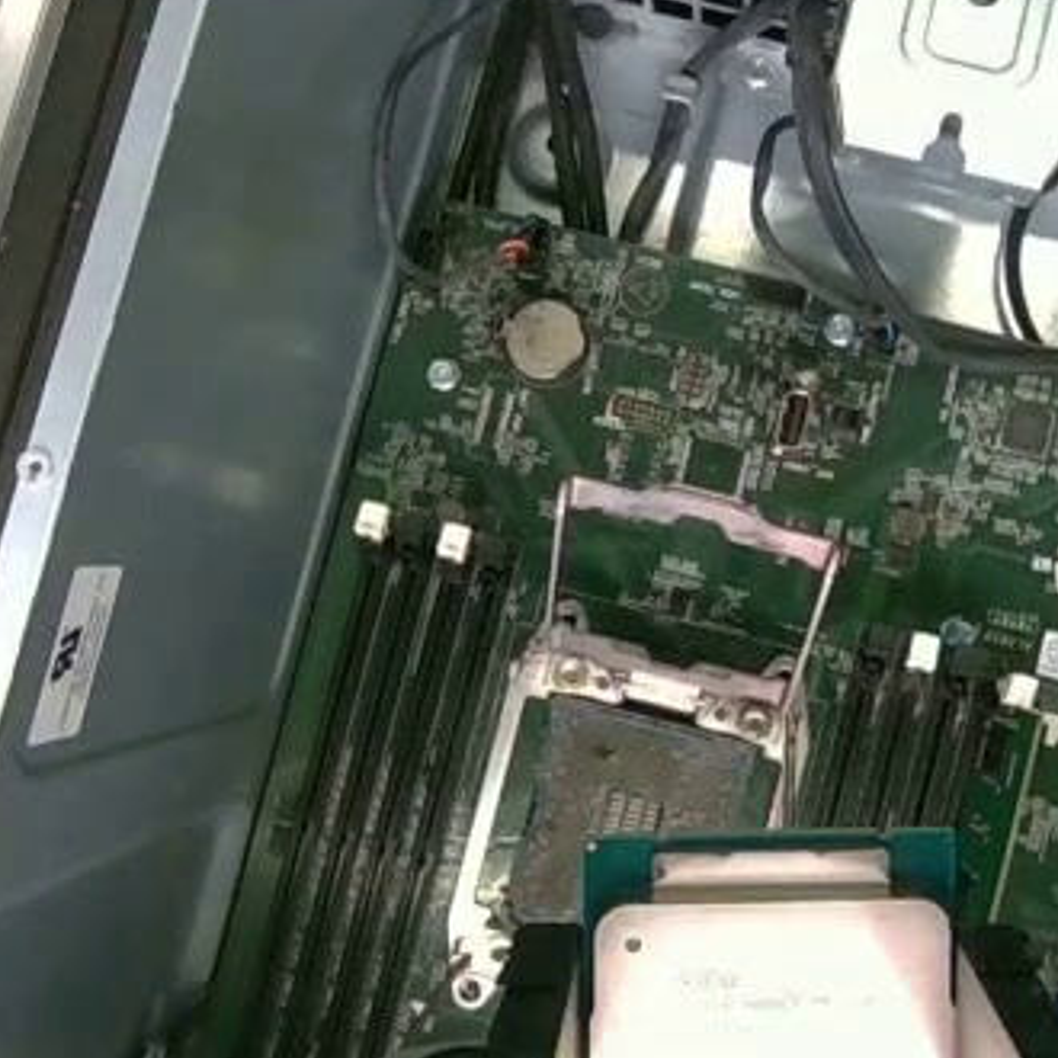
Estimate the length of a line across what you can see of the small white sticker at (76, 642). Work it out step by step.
True size ≈ 3.1 cm
Endpoints: (49, 744), (98, 565)
Size in the image = sqrt((98 - 49)^2 + (744 - 565)^2) = 186 px
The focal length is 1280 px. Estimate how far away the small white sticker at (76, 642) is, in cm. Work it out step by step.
Depth = focal length * true size / size in the image = 1280 * 3.1 / 186 = 21.3 cm
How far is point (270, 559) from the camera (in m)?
0.287
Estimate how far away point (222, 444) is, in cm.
23.9
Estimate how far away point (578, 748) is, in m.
0.313
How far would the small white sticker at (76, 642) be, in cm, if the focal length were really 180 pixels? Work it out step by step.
Depth = focal length * true size / size in the image = 180 * 3.1 / 186 = 3.0 cm
